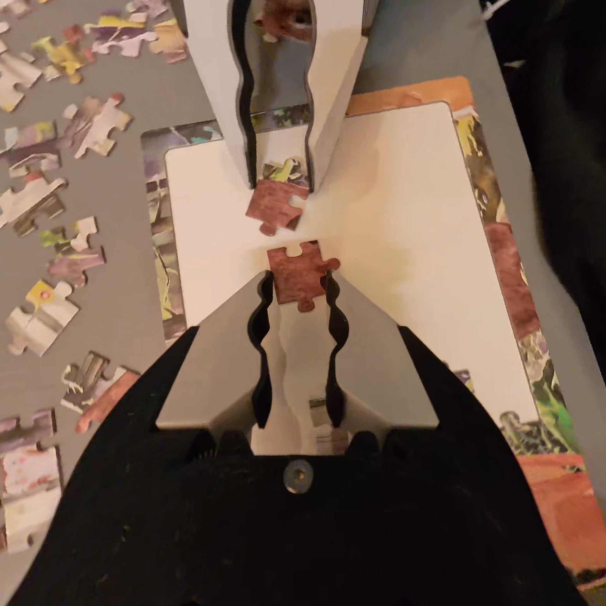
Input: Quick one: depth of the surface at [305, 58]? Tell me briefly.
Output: Roughly 6.7 inches.
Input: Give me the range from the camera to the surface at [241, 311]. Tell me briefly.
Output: Roughly 4.0 inches from the viewpoint.
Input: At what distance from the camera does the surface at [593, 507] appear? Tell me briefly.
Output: Roughly 5.3 inches.
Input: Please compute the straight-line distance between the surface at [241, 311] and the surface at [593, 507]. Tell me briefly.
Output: Estimated: 8.3 inches.
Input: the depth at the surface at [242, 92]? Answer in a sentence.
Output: It's about 4.6 inches away.
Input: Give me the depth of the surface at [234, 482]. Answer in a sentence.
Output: It's roughly 1.9 inches from the lens.
